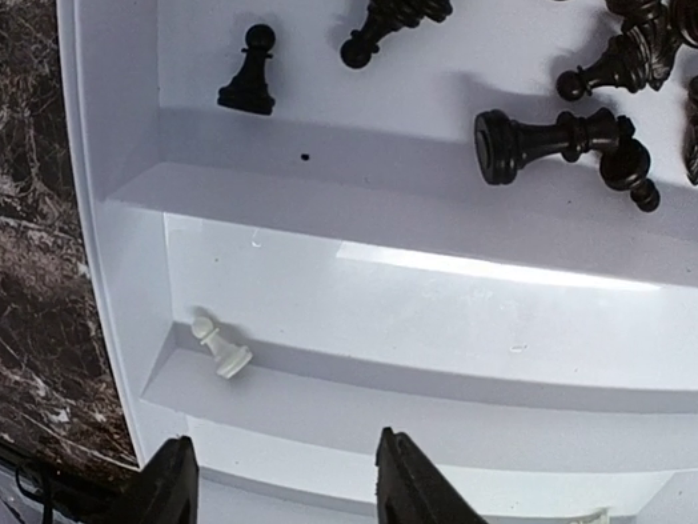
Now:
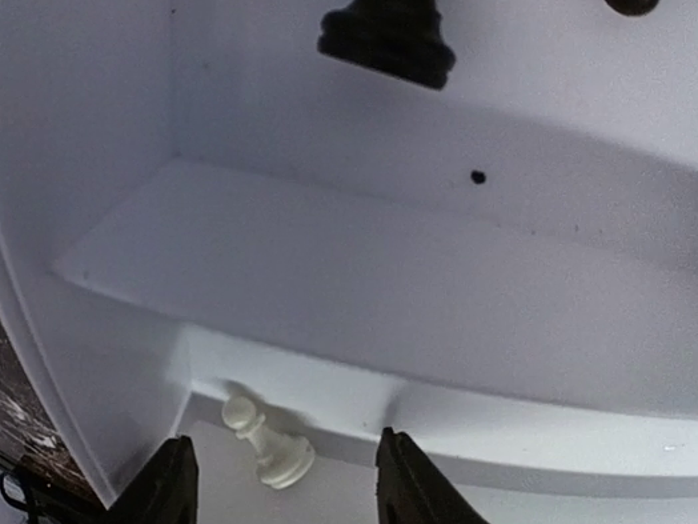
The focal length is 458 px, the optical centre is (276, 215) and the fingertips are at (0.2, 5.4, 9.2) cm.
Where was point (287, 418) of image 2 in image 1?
[232, 330]
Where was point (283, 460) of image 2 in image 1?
[229, 357]
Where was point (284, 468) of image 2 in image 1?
[230, 362]
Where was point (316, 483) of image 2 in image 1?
[258, 384]
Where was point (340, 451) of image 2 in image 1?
[271, 360]
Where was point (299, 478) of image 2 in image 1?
[240, 368]
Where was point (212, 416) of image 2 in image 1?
[187, 339]
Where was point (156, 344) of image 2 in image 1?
[153, 287]
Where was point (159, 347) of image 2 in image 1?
[154, 289]
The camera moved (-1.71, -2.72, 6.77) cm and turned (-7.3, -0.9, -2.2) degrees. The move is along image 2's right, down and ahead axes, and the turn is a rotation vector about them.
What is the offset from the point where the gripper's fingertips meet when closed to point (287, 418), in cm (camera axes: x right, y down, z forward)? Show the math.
Same point in image 1: (232, 330)
Lens distortion: significant, but it mostly cancels in the depth
With the camera's turn undone = (232, 330) rotated by (7.3, 0.9, 2.2) degrees = (237, 268)
Shift in y = 268 - 418 = -150 px
Pixels from centre = 268 - 215 = 53 px
Depth = (focal length * move down - pixels from centre * move ahead) / shift = (458 * (-2.72) - 53 * 6.77) / (-150) = (-1245.76 - 358.81) / (-150) = -1604.57 / (-150) = 10.7 cm
Right of the camera ~ 0.3 cm
Down from the camera ~ 5.1 cm
From the fingertips = (right, down, depth) - fingertips = (0.3, 5.1, 10.7) - (0.2, 5.4, 9.2) = (0.1, -0.3, 1.5) cm
Would the fingertips close on that exact spot? maybe
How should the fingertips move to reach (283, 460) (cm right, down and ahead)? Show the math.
Same point in image 1: (229, 357)
Lens distortion: too large to triangulate
Depth ~ 9.9 cm
Right of the camera ~ 0.2 cm
Down from the camera ~ 5.9 cm
From the fingertips = (right, down, depth) - fingertips = (0.2, 5.9, 9.9) - (0.2, 5.4, 9.2) = (0.0, 0.5, 0.7) cm
Would the fingertips close on that exact spot? yes
